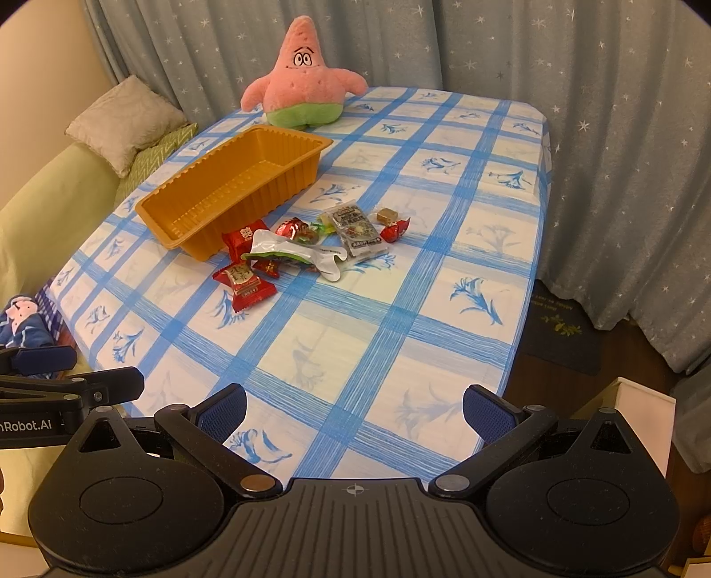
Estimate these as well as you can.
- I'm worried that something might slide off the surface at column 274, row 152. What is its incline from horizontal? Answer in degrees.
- 74 deg
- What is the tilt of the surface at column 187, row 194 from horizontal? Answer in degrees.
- 75 deg
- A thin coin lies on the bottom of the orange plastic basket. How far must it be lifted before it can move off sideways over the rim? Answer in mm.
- 63 millimetres
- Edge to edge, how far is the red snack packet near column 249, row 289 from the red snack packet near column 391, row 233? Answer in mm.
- 133 millimetres
